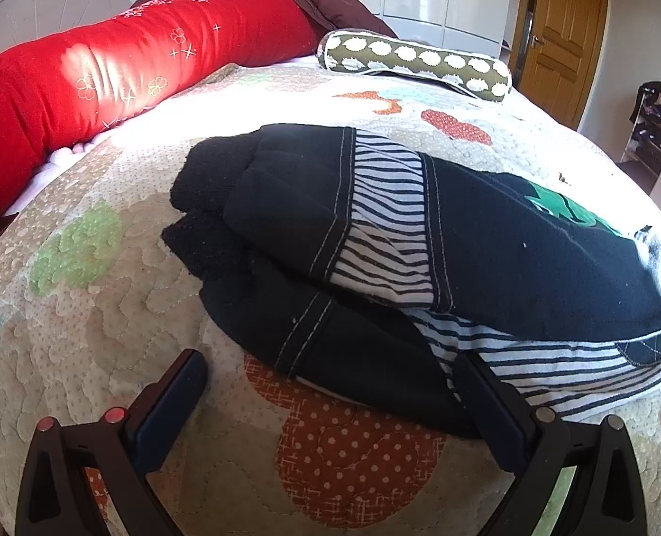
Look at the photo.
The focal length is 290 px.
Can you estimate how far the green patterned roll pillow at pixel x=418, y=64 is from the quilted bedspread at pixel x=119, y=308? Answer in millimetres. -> 613 millimetres
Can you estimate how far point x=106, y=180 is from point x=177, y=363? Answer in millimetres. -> 204 millimetres
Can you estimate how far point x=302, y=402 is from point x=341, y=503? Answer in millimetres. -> 39 millimetres
